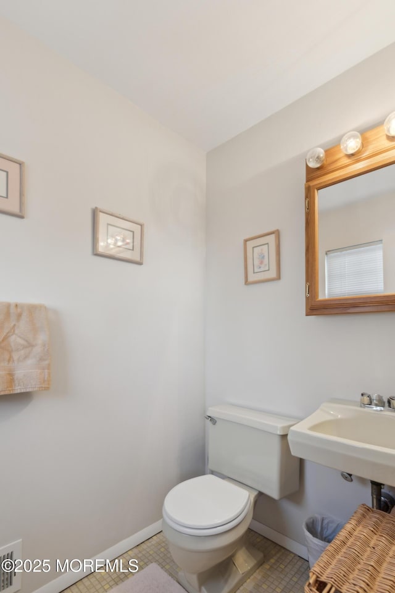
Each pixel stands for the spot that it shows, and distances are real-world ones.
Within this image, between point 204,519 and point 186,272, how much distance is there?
1371mm

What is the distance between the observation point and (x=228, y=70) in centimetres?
160

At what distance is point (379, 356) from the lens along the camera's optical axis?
1391 mm

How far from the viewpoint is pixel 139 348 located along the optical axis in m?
1.79

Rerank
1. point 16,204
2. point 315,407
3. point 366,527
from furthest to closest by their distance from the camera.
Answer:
point 315,407
point 16,204
point 366,527

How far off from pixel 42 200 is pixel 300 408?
5.42 feet

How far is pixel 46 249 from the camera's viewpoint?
4.71 feet

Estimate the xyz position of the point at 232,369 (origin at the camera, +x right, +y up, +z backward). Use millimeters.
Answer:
(231, -471, -2004)

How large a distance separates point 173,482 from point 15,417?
3.55 ft

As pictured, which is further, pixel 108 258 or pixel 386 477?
pixel 108 258

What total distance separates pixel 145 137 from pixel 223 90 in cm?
53

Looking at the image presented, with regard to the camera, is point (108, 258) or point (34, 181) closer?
point (34, 181)

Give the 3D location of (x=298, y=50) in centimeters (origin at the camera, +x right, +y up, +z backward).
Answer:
(48, 118, -148)

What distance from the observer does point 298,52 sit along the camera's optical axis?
4.90 feet

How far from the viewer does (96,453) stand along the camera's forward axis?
1.56 metres

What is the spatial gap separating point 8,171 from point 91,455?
1374 millimetres

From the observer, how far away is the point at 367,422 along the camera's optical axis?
129 cm

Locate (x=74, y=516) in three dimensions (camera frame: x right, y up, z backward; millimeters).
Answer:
(-578, -1036, -1456)

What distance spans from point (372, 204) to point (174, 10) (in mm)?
1206

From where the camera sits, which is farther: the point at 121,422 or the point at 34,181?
the point at 121,422

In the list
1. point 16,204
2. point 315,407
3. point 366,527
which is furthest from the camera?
point 315,407

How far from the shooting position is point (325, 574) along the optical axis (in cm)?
77

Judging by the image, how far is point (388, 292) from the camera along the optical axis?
4.40ft
